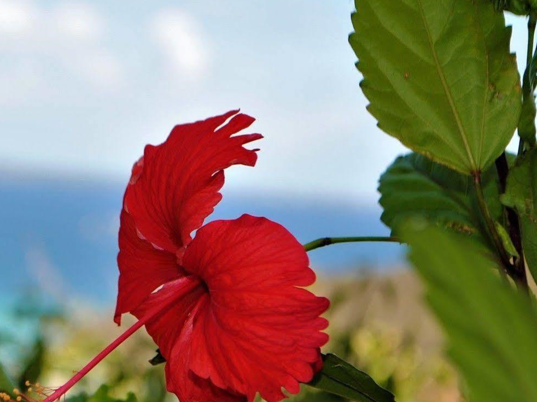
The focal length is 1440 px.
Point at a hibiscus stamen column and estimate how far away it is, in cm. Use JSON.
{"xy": [40, 401], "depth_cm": 37.4}
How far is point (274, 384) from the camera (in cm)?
32.3
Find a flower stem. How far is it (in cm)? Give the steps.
Pixel: (346, 241)
Edge pixels: (304, 244), (397, 238)
Span in pixels = sqrt((397 - 304)^2 + (244 - 238)^2) = 93 px
Real span ≈ 2.2 cm
Distance from the camera = focal length * real span / span in pixels = 1440 * 2.2 / 93 = 34.1 cm
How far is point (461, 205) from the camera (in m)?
0.38
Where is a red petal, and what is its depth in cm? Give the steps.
Pixel: (173, 199)
Edge pixels: (114, 319), (228, 112)
Span in pixels = sqrt((228 - 114)^2 + (319 - 112)^2) = 236 px
Real span ≈ 5.8 cm
Distance from the camera = focal length * real span / span in pixels = 1440 * 5.8 / 236 = 35.4 cm
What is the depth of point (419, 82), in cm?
34.4
